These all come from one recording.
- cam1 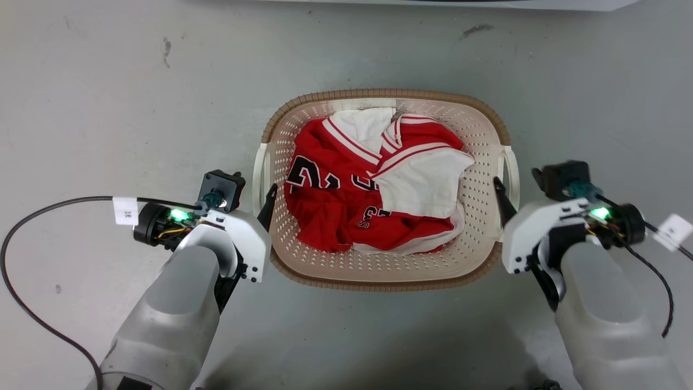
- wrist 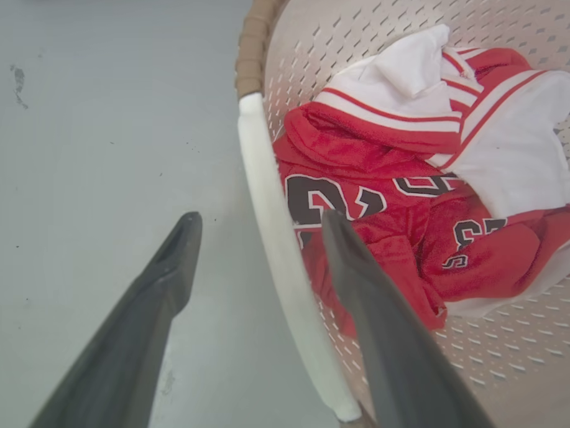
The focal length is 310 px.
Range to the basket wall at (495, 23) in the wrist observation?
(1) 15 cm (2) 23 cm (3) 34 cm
(2) 23 cm
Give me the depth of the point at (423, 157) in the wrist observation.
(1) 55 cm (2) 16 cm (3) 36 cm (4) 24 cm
(4) 24 cm
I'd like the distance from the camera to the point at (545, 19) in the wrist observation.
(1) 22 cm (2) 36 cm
(1) 22 cm
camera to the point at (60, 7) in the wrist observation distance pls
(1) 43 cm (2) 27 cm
(2) 27 cm
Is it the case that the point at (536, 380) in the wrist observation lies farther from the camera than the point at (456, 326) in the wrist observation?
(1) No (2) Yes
(1) No
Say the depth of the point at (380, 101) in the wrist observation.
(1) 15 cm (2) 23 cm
(2) 23 cm
